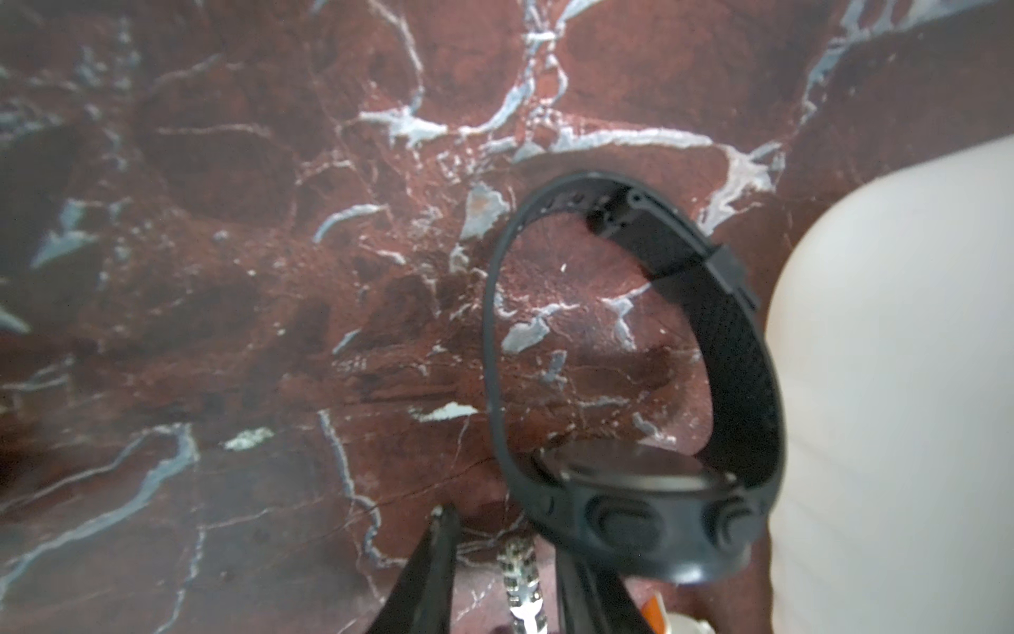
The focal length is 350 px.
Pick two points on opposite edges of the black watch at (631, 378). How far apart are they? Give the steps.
Actual span ≈ 6.3 cm
Endpoints: (486, 397), (770, 361)
Span in pixels = √((770 − 486)² + (397 − 361)²) = 286 px
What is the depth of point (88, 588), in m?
0.087
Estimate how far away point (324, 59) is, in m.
0.080
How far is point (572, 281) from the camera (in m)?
0.094
